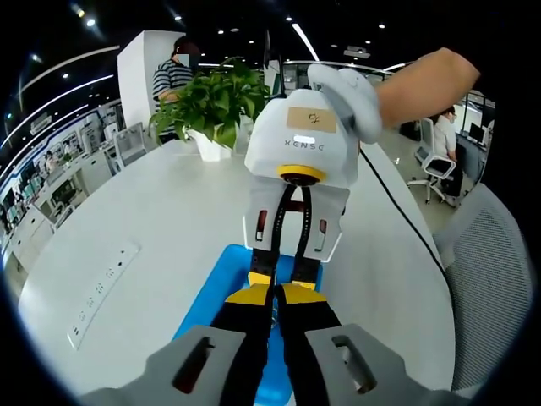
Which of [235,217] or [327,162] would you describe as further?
[235,217]

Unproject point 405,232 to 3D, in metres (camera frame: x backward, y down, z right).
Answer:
(-0.280, 0.055, 0.258)

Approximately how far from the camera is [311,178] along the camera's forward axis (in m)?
0.09

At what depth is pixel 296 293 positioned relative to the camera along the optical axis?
0.310 feet

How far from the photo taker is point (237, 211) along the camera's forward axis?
360 mm

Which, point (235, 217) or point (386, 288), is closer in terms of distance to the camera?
point (386, 288)

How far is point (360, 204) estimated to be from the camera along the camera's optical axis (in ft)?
1.17

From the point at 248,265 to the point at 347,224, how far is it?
0.635ft

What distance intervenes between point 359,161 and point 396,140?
4.16 meters

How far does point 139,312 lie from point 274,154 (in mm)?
289

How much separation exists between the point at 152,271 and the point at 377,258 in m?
0.38

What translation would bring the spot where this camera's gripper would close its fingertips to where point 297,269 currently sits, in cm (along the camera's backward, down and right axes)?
(-2.9, -0.3, 1.6)

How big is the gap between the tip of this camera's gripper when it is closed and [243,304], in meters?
0.04

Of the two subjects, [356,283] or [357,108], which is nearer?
[357,108]

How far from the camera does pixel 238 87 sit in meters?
0.44

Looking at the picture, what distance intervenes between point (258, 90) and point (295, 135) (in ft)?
1.58

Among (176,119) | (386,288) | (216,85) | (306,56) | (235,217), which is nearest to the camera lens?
(386,288)

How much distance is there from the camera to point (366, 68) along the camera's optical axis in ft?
12.43

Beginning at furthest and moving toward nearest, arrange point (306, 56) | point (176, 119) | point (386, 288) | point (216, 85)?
point (306, 56)
point (176, 119)
point (216, 85)
point (386, 288)

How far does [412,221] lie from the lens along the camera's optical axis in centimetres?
30.2

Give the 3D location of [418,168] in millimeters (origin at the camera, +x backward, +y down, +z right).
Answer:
(-2198, -581, 2360)

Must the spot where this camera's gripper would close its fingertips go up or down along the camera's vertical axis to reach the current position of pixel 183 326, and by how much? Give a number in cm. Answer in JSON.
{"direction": "down", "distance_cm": 6.5}

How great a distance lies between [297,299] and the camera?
8.6 centimetres

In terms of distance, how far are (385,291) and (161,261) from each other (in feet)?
1.18

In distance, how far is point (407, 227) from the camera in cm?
28.8

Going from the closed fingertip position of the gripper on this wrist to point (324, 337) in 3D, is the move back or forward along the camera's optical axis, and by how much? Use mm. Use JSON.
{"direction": "back", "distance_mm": 65}

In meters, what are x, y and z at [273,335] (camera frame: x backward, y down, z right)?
(-0.167, 0.152, -0.001)
